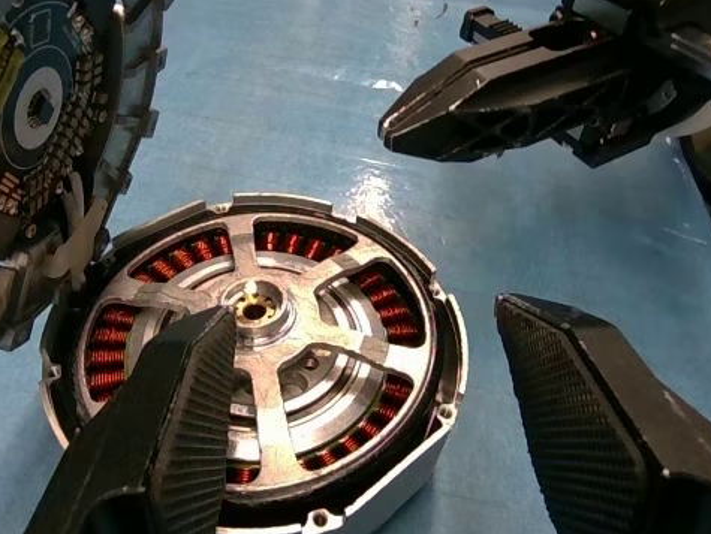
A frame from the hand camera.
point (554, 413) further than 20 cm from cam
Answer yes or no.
no
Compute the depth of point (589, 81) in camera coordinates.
16 cm
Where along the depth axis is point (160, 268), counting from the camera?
13 cm
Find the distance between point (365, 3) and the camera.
32 cm
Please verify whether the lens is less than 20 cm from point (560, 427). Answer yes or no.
yes
